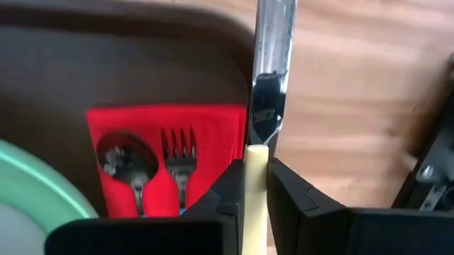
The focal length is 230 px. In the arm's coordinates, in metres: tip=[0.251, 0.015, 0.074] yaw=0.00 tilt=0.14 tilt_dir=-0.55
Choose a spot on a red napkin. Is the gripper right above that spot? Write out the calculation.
Red napkin: pixel (216, 121)
Where the gripper would land: (232, 109)
Gap right in the image ≈ -0.012 m
Gap up in the image ≈ -0.009 m
Image right, in the arm's axes = (cos(yaw), sin(yaw)) = (cos(0.00), sin(0.00)) = (1.000, 0.000)
Image up, in the arm's axes = (-sin(yaw), cos(yaw)) = (0.000, 1.000)
Move = gap right * image right + gap up * image up = -0.012 * (1.000, 0.000) + (-0.009) * (0.000, 1.000) = (-0.012, -0.009) m
Target = tip + move = (0.251, 0.015) + (-0.012, -0.009) = (0.239, 0.006) m
Distance to move = sqrt((-0.012)^2 + (-0.009)^2) = 0.015 m
Lined up (within 0.02 m)? 0.015 < 0.02, so yes
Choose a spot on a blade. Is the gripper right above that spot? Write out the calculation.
Blade: pixel (274, 28)
Where the gripper would land: (232, 109)
Gap right in the image ≈ 0.008 m
Gap up in the image ≈ 0.060 m
Image right, in the arm's axes = (cos(yaw), sin(yaw)) = (cos(0.00), sin(0.00)) = (1.000, 0.000)
Image up, in the arm's axes = (-sin(yaw), cos(yaw)) = (0.000, 1.000)
Move = gap right * image right + gap up * image up = 0.008 * (1.000, 0.000) + 0.060 * (0.000, 1.000) = (0.008, 0.060) m
Target = tip + move = (0.251, 0.015) + (0.008, 0.060) = (0.259, 0.075) m
Distance to move = sqrt(0.008^2 + 0.060^2) = 0.061 m
Lined up (within 0.02 m)? 0.061 >= 0.02, so no
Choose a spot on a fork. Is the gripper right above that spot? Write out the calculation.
Fork: pixel (180, 159)
Where the gripper would land: (232, 109)
Gap right in the image ≈ -0.043 m
Gap up in the image ≈ -0.040 m
Image right, in the arm's axes = (cos(yaw), sin(yaw)) = (cos(0.00), sin(0.00)) = (1.000, 0.000)
Image up, in the arm's axes = (-sin(yaw), cos(yaw)) = (0.000, 1.000)
Move = gap right * image right + gap up * image up = -0.043 * (1.000, 0.000) + (-0.040) * (0.000, 1.000) = (-0.043, -0.040) m
Target = tip + move = (0.251, 0.015) + (-0.043, -0.040) = (0.208, -0.025) m
Distance to move = sqrt((-0.043)^2 + (-0.040)^2) = 0.059 m
Lined up (within 0.02 m)? 0.059 >= 0.02, so no
